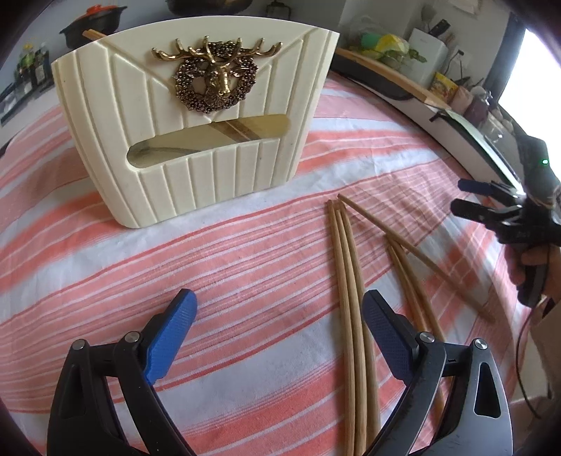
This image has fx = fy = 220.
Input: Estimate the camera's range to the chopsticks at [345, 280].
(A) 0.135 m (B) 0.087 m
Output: A
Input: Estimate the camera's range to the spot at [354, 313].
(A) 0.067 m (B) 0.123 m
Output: B
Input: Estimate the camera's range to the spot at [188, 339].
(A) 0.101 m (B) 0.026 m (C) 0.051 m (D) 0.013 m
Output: A
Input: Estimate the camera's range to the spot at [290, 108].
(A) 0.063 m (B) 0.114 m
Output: B
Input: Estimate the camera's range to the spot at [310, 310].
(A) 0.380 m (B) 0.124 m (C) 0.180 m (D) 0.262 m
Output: B
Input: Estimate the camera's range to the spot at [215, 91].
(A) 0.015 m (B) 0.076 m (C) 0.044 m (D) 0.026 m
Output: B
